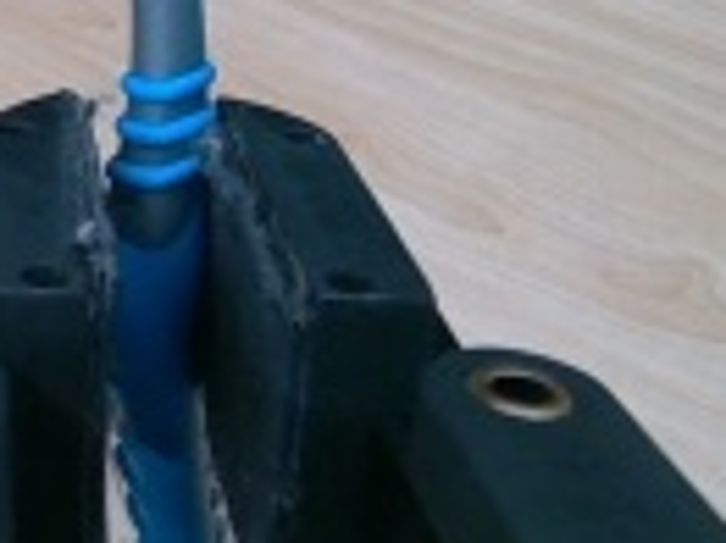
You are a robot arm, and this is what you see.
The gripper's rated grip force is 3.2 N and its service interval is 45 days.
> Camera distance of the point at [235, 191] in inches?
3.7
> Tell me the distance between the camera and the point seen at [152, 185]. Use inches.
3.7
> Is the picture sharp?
No, it is blurry and lacks fine detail.
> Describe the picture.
A slim blue and grey object with bright blue rings sits between two dark gripper jaws above a light wood-grain surface.
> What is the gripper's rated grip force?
3.2 N
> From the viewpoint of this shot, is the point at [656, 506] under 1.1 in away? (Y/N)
N
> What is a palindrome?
A palindrome is a word or phrase that reads the same forwards and backwards, such as "level".
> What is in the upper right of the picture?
A light wood-grain surface
